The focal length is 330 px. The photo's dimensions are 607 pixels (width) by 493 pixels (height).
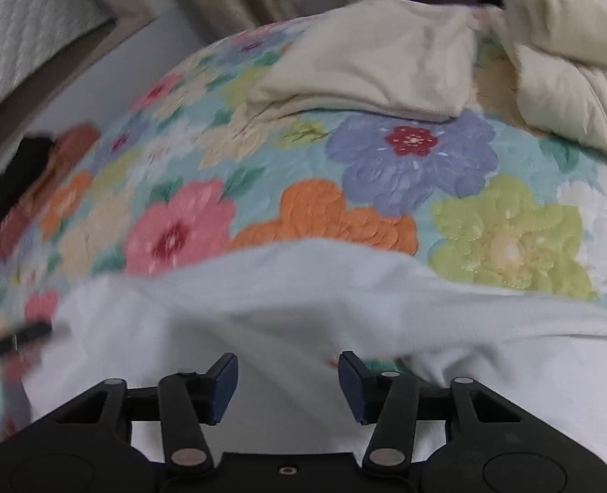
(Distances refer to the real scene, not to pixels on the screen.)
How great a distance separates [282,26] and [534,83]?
608mm

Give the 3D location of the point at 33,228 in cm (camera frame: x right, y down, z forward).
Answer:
(-56.4, -5.7, 54.1)

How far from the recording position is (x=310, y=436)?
0.503ft

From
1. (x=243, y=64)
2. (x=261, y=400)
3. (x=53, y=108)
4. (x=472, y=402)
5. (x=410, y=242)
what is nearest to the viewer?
(x=472, y=402)

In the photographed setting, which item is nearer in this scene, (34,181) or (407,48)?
(407,48)

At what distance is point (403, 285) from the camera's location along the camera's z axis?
0.596ft

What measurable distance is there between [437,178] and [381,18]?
0.995 ft

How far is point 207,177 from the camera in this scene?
34.7 centimetres

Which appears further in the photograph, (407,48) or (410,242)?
(407,48)

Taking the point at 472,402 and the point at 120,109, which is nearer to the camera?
the point at 472,402

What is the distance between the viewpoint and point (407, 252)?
202mm

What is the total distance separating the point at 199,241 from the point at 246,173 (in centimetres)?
8.4

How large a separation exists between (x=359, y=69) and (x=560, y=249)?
10.02 inches

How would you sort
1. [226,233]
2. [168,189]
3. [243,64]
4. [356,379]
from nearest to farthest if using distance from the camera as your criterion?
[356,379] → [226,233] → [168,189] → [243,64]

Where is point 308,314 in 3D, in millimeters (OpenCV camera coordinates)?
(3, 38, 185)

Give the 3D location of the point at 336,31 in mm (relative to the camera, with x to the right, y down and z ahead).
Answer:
(47, -292, 386)

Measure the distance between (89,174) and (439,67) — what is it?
0.608 m

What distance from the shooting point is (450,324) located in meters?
0.158

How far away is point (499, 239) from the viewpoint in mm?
186

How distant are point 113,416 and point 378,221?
0.650 feet

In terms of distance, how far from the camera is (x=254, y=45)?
0.608m

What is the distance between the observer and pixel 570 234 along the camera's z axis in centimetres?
16.7

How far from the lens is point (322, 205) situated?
9.99 inches
